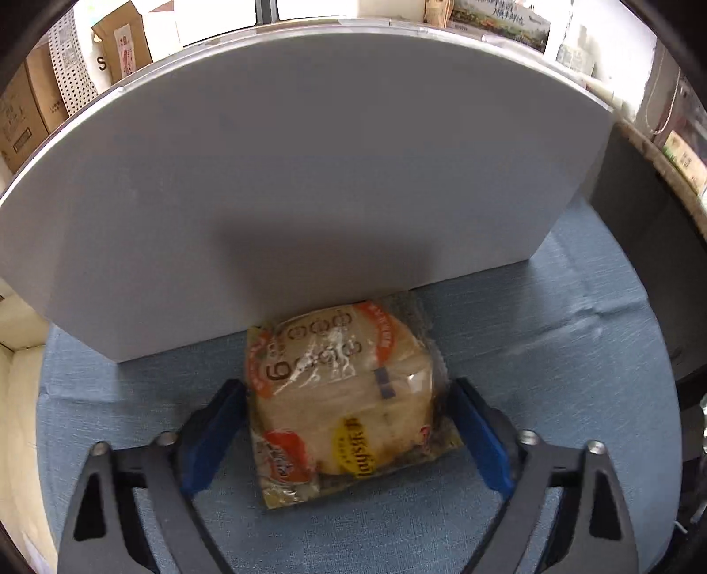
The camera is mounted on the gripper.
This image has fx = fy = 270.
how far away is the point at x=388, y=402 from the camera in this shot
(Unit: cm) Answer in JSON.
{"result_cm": 9.9}
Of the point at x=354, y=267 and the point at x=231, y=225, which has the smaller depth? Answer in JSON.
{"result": "point at x=231, y=225"}
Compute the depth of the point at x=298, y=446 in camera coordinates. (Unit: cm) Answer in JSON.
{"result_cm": 9.2}
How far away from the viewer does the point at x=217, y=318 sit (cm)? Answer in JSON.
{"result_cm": 11.4}
